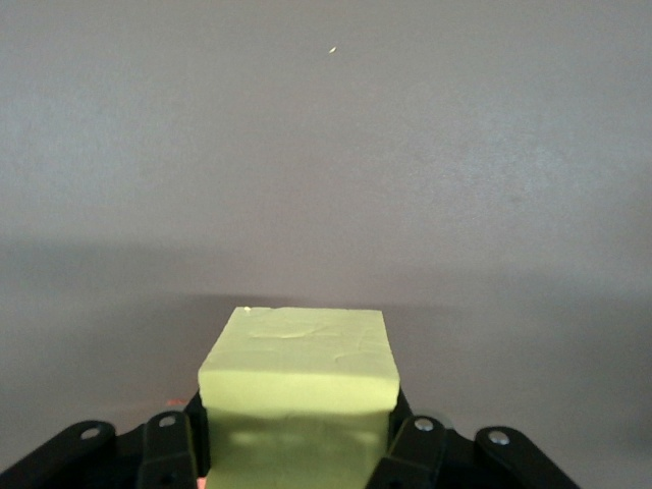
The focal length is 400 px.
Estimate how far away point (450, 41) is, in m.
0.257
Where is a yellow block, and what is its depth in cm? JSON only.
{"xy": [300, 382], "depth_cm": 12.1}
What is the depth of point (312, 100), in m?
0.255
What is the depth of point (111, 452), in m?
0.105
